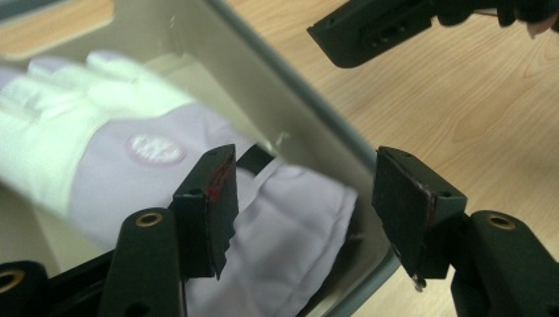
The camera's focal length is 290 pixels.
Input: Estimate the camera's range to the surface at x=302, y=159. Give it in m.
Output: Around 0.214m.
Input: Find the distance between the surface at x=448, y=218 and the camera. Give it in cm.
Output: Its depth is about 7.2cm.
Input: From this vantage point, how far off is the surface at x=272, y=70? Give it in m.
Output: It's 0.184m away.
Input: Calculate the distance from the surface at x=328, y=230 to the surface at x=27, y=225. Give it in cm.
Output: About 21.0cm.
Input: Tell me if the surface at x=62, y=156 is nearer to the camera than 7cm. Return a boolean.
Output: False
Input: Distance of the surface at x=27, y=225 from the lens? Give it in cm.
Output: Estimated at 20.0cm.
